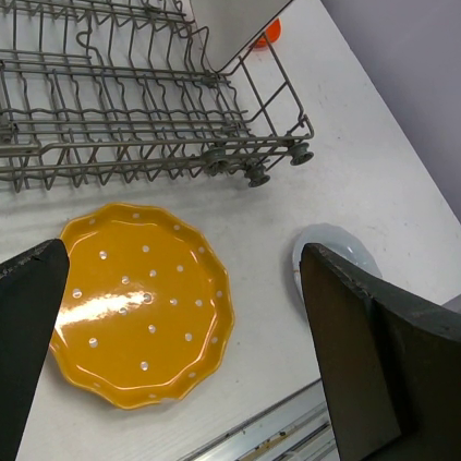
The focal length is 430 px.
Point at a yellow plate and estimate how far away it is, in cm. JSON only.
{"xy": [145, 318], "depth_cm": 41.2}
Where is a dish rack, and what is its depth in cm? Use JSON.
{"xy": [56, 63], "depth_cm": 50.4}
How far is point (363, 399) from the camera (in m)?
0.093
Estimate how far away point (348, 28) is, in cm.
92.0
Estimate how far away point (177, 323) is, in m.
0.424
